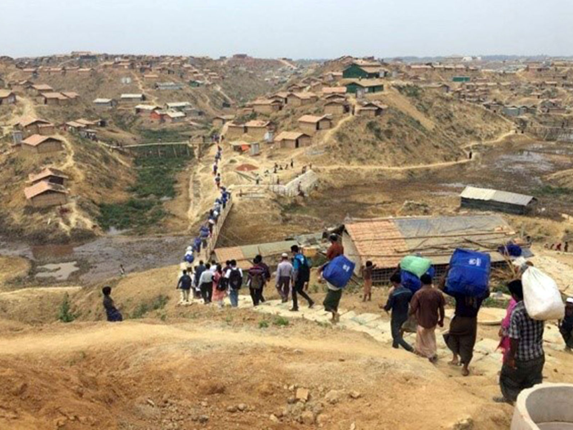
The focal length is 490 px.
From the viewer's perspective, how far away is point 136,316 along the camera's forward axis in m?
16.8

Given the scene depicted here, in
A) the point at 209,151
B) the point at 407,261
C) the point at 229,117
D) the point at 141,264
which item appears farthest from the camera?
the point at 229,117

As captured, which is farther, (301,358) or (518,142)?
(518,142)

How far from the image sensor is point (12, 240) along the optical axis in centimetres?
3444

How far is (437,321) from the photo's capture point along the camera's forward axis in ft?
25.8

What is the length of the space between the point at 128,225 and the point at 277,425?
3419 centimetres

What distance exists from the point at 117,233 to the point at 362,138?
28965 mm

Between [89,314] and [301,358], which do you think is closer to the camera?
[301,358]

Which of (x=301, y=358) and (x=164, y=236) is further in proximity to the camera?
(x=164, y=236)

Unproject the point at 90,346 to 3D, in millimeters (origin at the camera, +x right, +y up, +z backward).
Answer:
(-3530, -2363, -8752)

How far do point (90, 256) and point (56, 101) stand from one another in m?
42.7

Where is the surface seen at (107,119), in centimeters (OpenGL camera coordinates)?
(-2713, 1453, -7380)

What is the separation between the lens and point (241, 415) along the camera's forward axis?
599 centimetres

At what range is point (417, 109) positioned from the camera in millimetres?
66037

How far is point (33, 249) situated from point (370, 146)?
34.6m

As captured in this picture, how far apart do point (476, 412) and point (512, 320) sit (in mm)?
1240

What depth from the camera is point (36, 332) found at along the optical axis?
10641 mm

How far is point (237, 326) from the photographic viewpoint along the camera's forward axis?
10139 millimetres

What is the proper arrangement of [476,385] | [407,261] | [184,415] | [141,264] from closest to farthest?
[184,415]
[476,385]
[407,261]
[141,264]

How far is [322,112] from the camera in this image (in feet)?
188

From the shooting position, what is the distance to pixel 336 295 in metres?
10.3

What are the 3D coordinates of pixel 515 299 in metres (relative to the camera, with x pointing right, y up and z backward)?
(3.02, -1.11, -6.59)

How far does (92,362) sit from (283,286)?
17.8 ft
